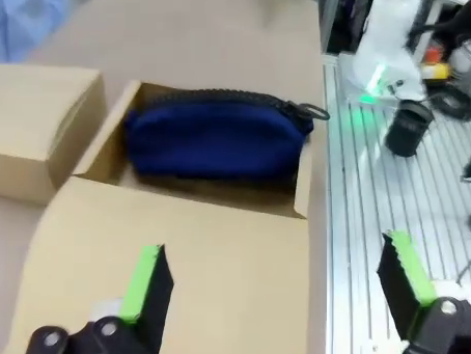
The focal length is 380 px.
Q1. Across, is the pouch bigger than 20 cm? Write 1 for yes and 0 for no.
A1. 0

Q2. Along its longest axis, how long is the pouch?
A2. 21.7 cm

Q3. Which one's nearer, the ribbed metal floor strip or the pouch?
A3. the pouch

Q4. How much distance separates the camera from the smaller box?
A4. 37.4 cm

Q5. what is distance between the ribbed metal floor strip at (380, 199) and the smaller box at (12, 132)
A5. 61.3 cm

